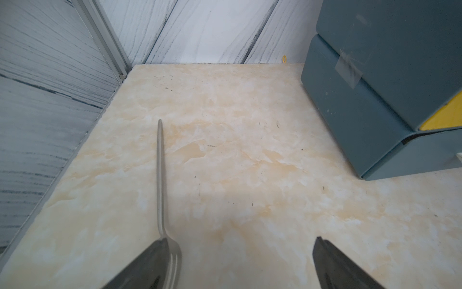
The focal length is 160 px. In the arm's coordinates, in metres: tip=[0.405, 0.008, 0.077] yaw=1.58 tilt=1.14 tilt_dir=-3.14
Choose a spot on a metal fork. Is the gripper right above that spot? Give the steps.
Metal fork: pixel (160, 175)
Going straight down, the gripper lands at: (235, 260)
Gap right in the image ≈ -0.089 m
Gap up in the image ≈ 0.081 m
Image right, in the arm's axes = (cos(yaw), sin(yaw)) = (cos(1.58), sin(1.58)) = (-0.009, 1.000)
Image up, in the arm's axes = (-sin(yaw), cos(yaw)) = (-1.000, -0.009)
Move = gap right × image right + gap up × image up = -0.089 × (-0.009, 1.000) + 0.081 × (-1.000, -0.009) = (-0.080, -0.090) m
Goal = tip + move = (0.405, 0.008) + (-0.080, -0.090) = (0.325, -0.082) m
Length of the move = √((-0.080)² + (-0.090)²) = 0.120 m
Lined up (within 0.02 m)? 0.120 ≥ 0.02, so no
